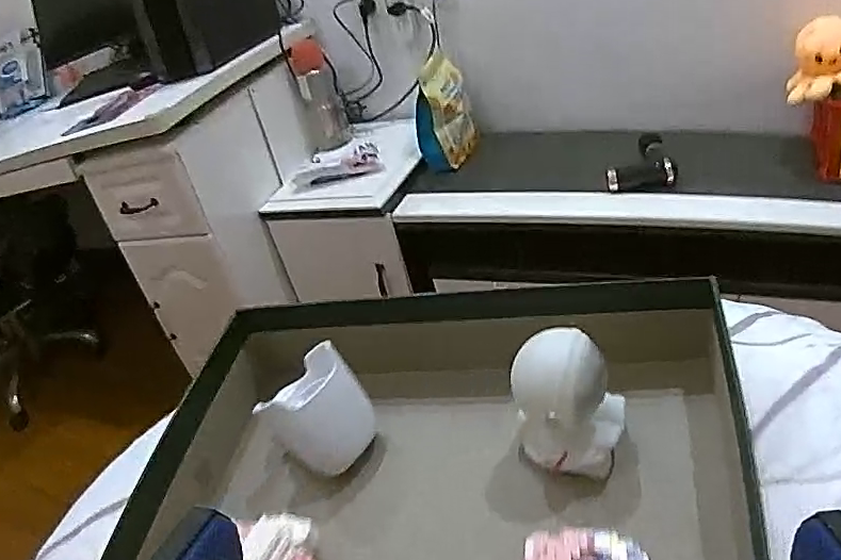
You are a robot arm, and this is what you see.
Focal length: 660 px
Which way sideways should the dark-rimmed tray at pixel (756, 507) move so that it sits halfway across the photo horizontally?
left
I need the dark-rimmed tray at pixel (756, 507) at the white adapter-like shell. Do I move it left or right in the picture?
left
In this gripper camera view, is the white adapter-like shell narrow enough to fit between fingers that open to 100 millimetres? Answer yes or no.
yes
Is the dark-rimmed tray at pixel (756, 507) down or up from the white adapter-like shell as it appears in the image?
down
